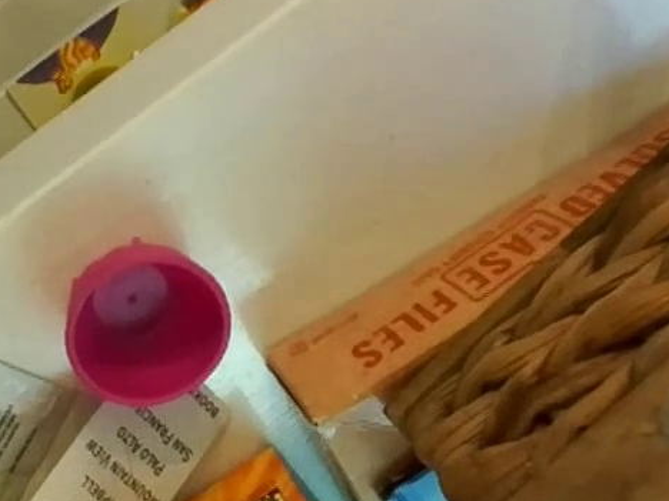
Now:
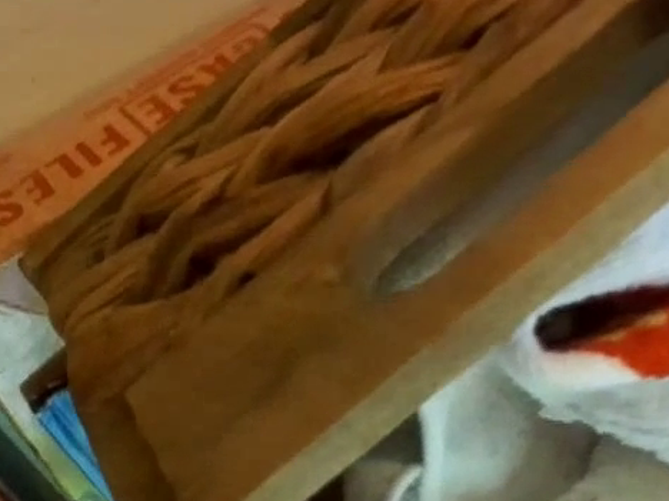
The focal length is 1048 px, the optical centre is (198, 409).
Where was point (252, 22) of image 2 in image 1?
[535, 207]
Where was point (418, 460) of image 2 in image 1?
out of view
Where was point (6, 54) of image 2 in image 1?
[354, 244]
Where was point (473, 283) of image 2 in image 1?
out of view
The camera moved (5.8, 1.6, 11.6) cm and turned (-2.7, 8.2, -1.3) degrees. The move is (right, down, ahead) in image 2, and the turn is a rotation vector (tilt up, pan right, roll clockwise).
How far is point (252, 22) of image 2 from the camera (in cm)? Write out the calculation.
Same point in image 1: (535, 207)
Lens distortion: small
With the camera's turn undone = (535, 207) rotated by (2.7, -8.2, 1.3) degrees = (383, 169)
Disparity in y = 169 - 22 = 147 px
Pixels from centre = 169 - 409 = -240 px
Depth = (focal length * move down - pixels from centre * move ahead) / disparity = (1048 * 1.6 - (-240) * 11.6) / 147 = (1676.8 - (-2784)) / 147 = 4460.8 / 147 = 30.3 cm
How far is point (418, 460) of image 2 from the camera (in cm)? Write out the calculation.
Same point in image 1: out of view, so can't triangulate
Depth by eye ~ 24.0 cm
